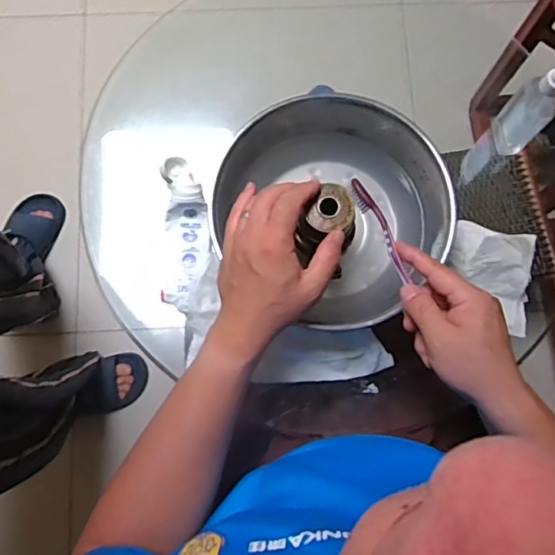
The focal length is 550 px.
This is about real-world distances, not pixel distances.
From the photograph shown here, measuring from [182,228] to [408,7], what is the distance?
1094 mm

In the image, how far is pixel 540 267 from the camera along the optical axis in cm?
100.5

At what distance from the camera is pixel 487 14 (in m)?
1.300

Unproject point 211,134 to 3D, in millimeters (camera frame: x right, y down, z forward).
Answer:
(-80, -174, 675)

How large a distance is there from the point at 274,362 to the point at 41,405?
1.482ft

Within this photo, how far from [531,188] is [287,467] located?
2.549 feet

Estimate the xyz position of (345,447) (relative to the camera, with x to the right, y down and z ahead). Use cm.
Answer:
(6.7, 16.8, 54.7)

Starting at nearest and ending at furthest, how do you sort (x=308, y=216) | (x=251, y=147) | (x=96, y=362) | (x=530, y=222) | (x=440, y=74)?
(x=308, y=216), (x=251, y=147), (x=530, y=222), (x=96, y=362), (x=440, y=74)

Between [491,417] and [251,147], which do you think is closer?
[491,417]

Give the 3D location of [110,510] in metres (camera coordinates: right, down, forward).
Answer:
(-0.143, 0.200, 0.474)

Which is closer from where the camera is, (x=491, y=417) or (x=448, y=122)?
(x=491, y=417)

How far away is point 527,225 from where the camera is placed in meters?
1.024

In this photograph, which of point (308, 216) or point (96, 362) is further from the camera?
point (96, 362)

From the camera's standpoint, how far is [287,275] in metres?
0.472

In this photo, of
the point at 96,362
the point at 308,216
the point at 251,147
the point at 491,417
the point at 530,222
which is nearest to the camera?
the point at 491,417

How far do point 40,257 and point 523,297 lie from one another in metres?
0.977

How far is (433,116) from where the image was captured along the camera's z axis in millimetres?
1483

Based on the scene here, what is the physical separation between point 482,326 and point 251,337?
19.1cm

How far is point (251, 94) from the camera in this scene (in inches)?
27.78

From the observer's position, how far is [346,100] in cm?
58.6

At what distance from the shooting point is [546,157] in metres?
1.182

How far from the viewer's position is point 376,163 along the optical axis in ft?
2.029

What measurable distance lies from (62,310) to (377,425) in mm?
874
